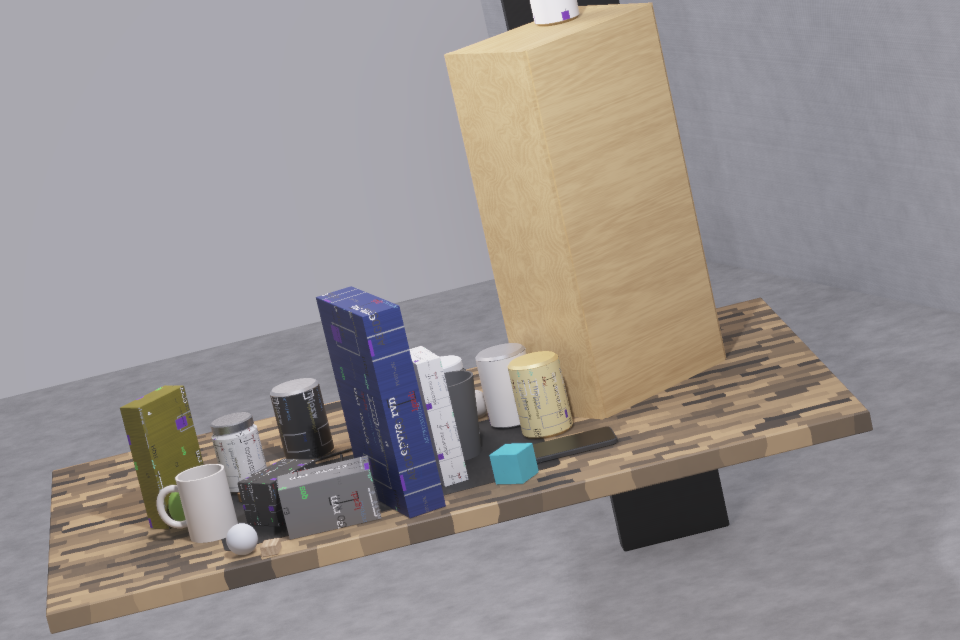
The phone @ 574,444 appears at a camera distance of 4.48m.
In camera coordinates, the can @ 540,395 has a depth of 4.55m.
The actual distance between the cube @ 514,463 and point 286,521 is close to 0.32m.
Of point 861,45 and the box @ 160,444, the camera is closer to the box @ 160,444.
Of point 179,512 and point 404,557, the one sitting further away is point 404,557.
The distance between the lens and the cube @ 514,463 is 4.38m.
